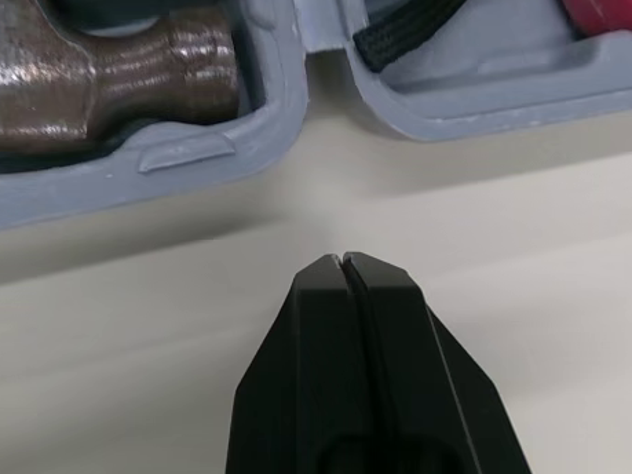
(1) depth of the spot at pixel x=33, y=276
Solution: approx. 0.096m
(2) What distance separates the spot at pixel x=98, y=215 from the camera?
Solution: approx. 0.099m
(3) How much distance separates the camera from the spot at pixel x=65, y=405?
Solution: approx. 0.099m
